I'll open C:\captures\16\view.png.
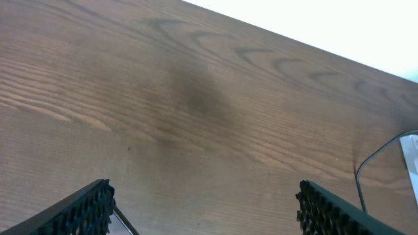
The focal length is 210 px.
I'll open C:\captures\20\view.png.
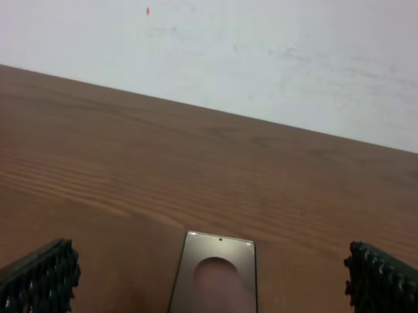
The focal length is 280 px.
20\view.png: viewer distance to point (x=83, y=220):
307 mm
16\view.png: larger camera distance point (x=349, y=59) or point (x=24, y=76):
point (x=349, y=59)
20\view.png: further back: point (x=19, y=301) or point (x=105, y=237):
point (x=105, y=237)
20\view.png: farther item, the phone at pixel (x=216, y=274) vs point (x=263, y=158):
point (x=263, y=158)
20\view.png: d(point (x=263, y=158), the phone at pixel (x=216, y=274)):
246 mm
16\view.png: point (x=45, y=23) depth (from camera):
387 mm
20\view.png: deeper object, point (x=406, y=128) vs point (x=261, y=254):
point (x=406, y=128)
